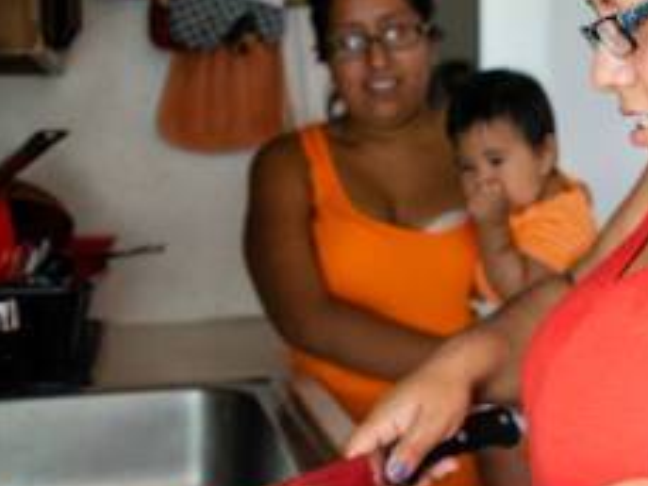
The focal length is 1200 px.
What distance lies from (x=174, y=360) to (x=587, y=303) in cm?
132

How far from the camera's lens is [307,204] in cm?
205

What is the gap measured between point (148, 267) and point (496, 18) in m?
0.98

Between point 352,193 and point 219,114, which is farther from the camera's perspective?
point 219,114

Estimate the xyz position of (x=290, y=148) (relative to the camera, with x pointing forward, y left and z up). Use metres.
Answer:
(2.09, 0.05, 0.16)

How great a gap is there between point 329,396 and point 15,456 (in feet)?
1.45

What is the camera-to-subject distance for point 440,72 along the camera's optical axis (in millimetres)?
4100

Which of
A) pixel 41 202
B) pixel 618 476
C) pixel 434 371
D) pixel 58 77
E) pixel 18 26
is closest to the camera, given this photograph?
pixel 618 476

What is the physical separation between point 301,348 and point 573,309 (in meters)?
0.99

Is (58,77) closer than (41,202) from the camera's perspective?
No

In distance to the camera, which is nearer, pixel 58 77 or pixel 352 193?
pixel 352 193

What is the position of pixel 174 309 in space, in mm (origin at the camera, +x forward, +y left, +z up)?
(2769, 325, -148)

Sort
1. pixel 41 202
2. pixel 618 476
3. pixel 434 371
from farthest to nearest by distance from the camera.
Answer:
pixel 41 202 > pixel 434 371 > pixel 618 476

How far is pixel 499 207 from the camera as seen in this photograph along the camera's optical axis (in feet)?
6.63

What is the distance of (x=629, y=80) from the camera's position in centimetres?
93

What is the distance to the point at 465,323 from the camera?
209 centimetres

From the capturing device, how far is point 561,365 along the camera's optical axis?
0.97m

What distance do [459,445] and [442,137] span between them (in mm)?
1060

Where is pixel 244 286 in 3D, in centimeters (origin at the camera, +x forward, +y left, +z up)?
(279, 17, -10)

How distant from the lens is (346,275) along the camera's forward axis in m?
2.05

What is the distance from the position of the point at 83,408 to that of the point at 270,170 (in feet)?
1.73

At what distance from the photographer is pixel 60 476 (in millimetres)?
1773

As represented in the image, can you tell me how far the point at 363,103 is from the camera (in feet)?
6.68
